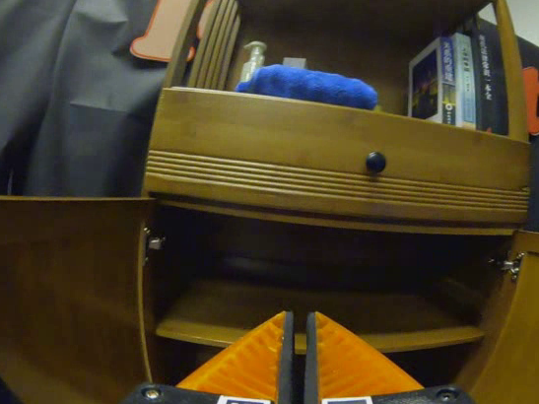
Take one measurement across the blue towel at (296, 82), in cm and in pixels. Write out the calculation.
True size ≈ 16.5 cm
Edge pixels: (253, 77), (376, 94)
Apparent size = sqrt((376 - 253)^2 + (94 - 77)^2) = 124 px
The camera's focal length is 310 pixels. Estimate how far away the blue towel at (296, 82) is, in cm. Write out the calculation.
Distance = focal length * true size / apparent size = 310 * 16.5 / 124 = 41.2 cm
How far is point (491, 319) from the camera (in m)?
0.367
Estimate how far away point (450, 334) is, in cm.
39.2
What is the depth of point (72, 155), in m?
0.573
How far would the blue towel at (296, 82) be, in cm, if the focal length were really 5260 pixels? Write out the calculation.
Distance = focal length * true size / apparent size = 5260 * 16.5 / 124 = 699.9 cm
